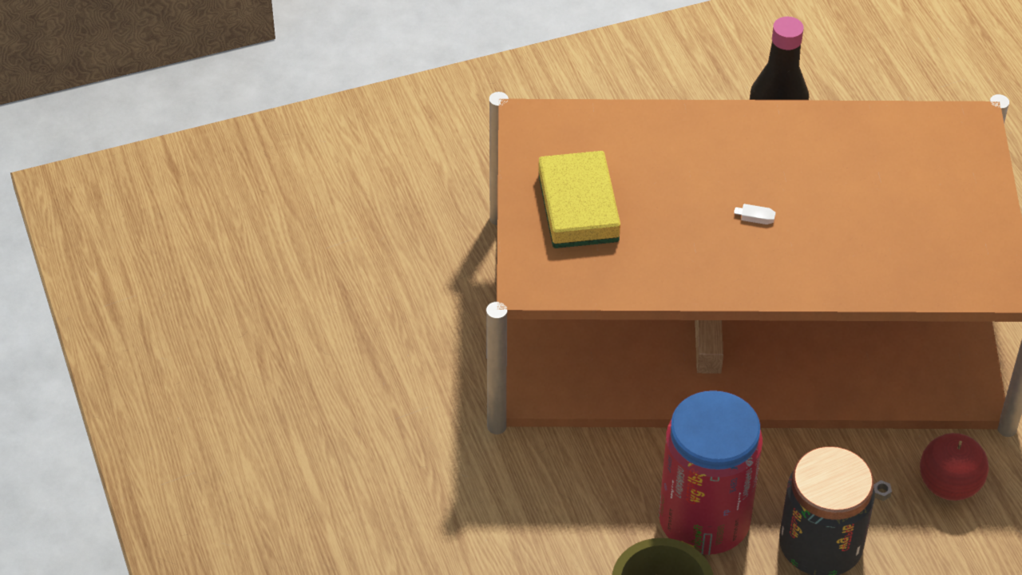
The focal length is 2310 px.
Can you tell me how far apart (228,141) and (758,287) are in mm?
665

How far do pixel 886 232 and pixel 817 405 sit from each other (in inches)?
7.49

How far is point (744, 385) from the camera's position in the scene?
226.6 cm

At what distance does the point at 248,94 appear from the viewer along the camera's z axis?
3.506 m

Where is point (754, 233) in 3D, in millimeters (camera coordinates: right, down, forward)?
(229, -51, 2175)

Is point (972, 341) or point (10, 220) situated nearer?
point (972, 341)

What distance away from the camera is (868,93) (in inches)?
100.33

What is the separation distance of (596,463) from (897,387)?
1.016 ft

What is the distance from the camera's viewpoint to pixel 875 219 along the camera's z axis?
218.7 centimetres

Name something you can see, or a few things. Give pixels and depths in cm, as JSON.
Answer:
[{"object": "jar", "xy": [710, 471], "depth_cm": 205.2}, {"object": "plug", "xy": [755, 214], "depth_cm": 217.9}]

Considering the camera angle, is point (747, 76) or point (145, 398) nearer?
point (145, 398)

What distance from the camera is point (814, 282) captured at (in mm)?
2136

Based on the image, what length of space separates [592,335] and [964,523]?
40.9cm

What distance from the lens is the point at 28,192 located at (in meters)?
2.446

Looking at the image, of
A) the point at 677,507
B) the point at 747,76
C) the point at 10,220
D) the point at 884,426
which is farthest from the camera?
the point at 10,220

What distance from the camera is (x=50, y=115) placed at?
347.5 cm

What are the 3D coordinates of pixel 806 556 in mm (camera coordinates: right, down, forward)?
(271, 246, 2113)

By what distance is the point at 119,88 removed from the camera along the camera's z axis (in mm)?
3513
